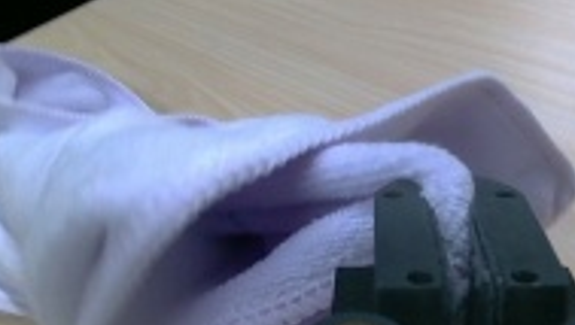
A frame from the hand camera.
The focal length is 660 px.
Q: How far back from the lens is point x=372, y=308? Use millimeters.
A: Roughly 82 mm
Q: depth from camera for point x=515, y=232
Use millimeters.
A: Roughly 86 mm
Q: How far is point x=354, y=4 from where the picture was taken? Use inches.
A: Roughly 17.2 in
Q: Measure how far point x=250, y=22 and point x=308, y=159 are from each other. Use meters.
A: Roughly 0.333 m
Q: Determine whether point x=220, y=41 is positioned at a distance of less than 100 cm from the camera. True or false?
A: True
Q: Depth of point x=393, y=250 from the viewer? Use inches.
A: Roughly 3.3 in
